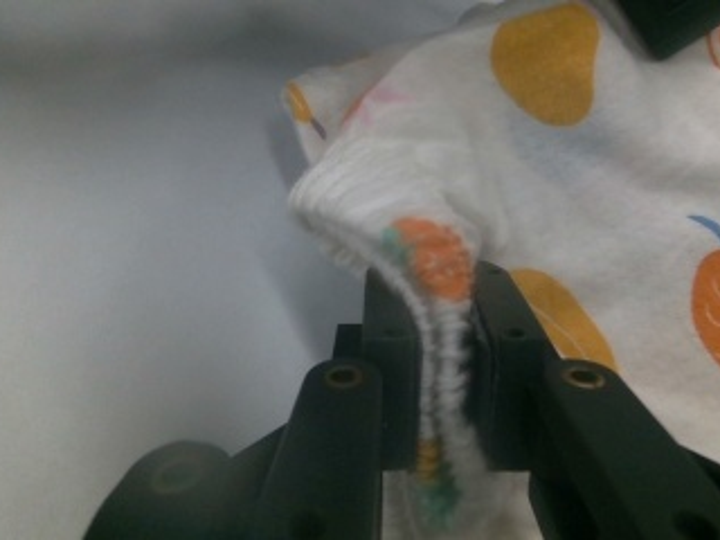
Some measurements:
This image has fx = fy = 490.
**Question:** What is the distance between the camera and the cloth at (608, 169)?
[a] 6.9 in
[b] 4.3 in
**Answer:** [b]

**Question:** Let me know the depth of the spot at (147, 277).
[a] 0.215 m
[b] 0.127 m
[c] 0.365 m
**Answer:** [b]

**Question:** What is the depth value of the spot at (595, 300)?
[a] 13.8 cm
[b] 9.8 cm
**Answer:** [b]

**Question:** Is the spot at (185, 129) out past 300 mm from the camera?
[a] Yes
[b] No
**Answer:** [b]

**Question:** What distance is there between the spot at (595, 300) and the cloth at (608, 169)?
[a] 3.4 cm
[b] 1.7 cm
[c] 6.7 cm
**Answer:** [a]

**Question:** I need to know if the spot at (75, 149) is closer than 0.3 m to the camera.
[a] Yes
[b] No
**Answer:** [a]

